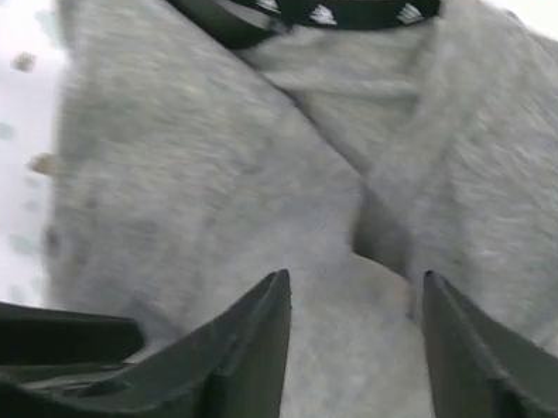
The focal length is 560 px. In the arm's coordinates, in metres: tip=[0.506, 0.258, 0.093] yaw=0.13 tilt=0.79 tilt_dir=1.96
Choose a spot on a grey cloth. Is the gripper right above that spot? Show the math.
Grey cloth: pixel (472, 148)
Going straight down, the gripper lands at: (400, 245)
Gap right in the image: about 0.027 m
Gap up in the image: about 0.037 m
Image right, in the arm's axes = (cos(yaw), sin(yaw)) = (cos(0.13), sin(0.13)) = (0.992, 0.130)
Image up, in the arm's axes = (-sin(yaw), cos(yaw)) = (-0.130, 0.992)
Move = gap right * image right + gap up * image up = 0.027 * (0.992, 0.130) + 0.037 * (-0.130, 0.992) = (0.022, 0.040) m
New position = tip + move = (0.506, 0.258) + (0.022, 0.040) = (0.528, 0.298) m
Distance to move = sqrt(0.022^2 + 0.040^2) = 0.046 m
Lined up (within 0.02 m)? 0.046 >= 0.02, so no
